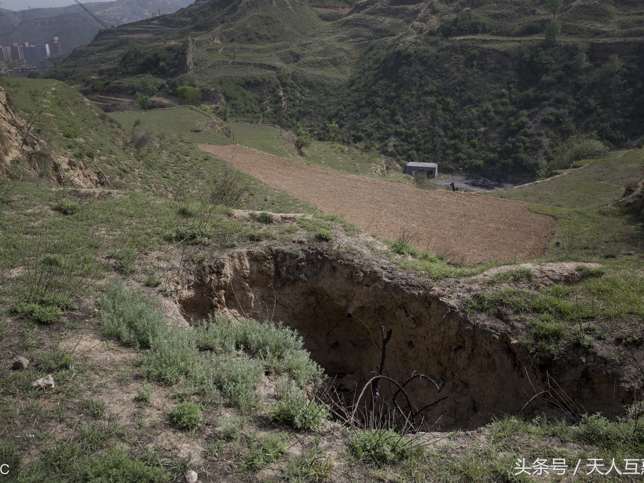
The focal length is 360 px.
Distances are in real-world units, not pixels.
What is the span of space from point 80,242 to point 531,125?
154ft

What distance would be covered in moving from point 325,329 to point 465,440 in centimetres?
365

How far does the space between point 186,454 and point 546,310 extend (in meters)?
4.67

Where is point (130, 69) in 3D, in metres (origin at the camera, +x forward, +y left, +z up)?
(56.54, 30.42, 27.30)

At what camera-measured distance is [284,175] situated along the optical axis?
669 inches

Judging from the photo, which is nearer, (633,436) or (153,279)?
(633,436)

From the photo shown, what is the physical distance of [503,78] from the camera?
44.7 metres

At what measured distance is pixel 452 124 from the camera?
1752 inches

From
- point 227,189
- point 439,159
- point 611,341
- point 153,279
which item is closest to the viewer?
point 611,341

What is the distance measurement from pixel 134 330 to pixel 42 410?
1.34 meters

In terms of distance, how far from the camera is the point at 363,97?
164 ft

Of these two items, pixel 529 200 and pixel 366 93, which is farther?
pixel 366 93

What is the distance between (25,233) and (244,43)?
6906 centimetres

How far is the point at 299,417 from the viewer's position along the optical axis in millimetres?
3365

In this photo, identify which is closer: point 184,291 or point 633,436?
point 633,436

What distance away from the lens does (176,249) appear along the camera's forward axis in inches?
239

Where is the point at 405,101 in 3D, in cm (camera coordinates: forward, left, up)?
(4667, -1051, 1784)

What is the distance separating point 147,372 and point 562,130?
47.9 m

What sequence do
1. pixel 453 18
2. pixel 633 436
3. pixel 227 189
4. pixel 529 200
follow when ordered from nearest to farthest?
pixel 633 436 → pixel 227 189 → pixel 529 200 → pixel 453 18

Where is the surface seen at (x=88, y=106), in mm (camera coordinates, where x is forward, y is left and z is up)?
(16095, 10602, 6139)

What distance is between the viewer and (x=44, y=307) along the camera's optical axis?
4174 mm

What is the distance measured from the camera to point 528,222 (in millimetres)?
12997

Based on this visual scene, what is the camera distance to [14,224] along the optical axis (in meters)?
5.77
